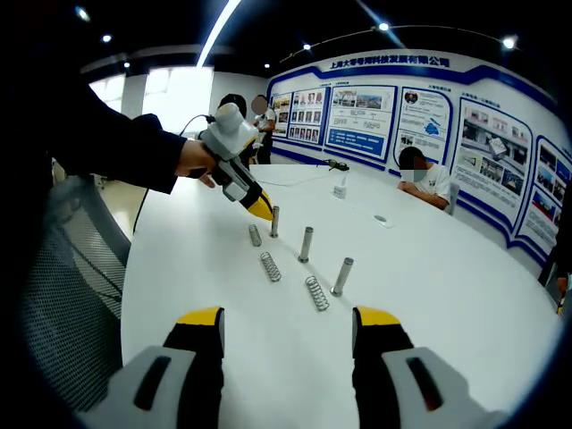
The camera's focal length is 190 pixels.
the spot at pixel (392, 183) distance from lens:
7 ft
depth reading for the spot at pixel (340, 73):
7 ft
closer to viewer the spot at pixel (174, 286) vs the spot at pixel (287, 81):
the spot at pixel (174, 286)
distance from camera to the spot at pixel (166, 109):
10 ft
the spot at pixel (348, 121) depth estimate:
8 ft
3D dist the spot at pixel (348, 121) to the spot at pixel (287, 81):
7 ft
